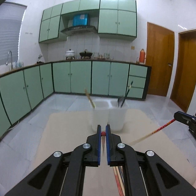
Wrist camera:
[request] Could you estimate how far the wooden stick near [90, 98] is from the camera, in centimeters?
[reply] 31.9
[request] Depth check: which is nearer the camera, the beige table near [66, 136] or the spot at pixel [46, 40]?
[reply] beige table near [66, 136]
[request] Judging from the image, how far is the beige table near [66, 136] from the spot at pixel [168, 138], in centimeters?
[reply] 46.8
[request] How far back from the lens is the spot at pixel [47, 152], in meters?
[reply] 0.269
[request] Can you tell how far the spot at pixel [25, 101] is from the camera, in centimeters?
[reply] 120.6
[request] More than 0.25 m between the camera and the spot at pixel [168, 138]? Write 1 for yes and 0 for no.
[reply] 1
